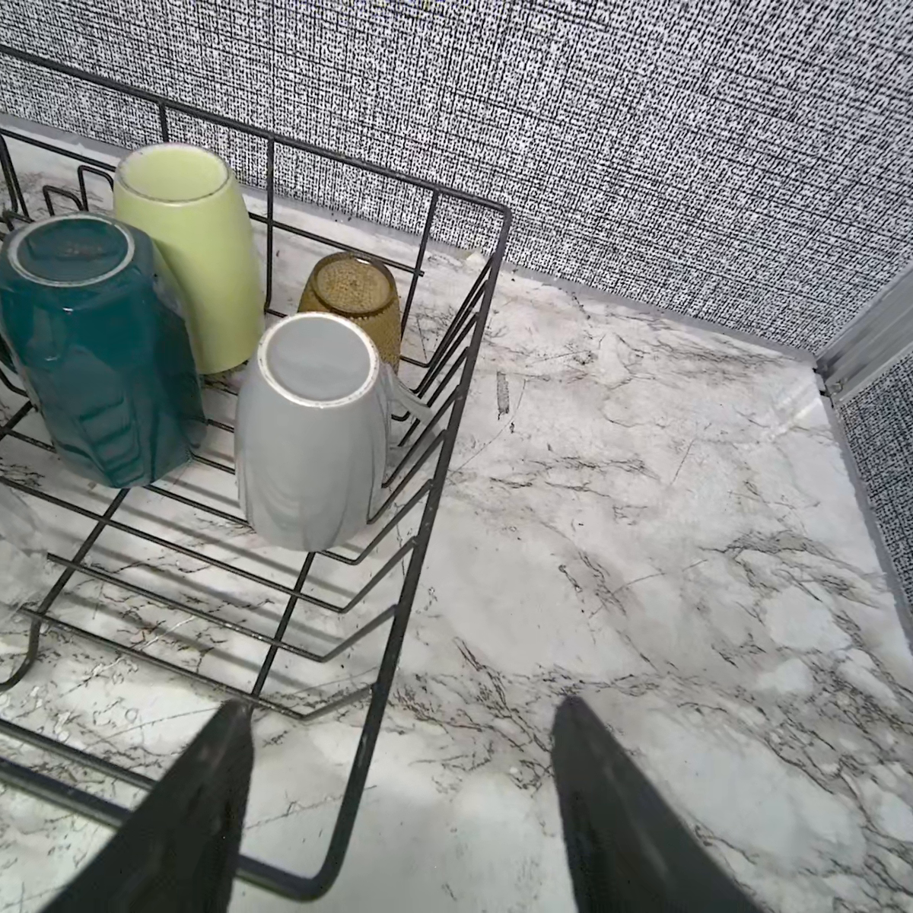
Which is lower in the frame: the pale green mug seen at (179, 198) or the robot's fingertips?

In the frame, the robot's fingertips appear lower than the pale green mug seen at (179, 198).

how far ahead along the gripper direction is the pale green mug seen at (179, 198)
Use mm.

Around 227 millimeters to go.

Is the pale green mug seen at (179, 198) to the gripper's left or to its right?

Easy: left.

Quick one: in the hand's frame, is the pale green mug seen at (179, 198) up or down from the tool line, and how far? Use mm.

Shift 72 millimeters up.

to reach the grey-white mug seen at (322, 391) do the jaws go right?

no

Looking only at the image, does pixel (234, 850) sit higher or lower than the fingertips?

In the image, pixel (234, 850) appears lower than the fingertips.

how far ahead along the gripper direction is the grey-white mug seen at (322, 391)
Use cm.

That'd be 13.6 centimeters.

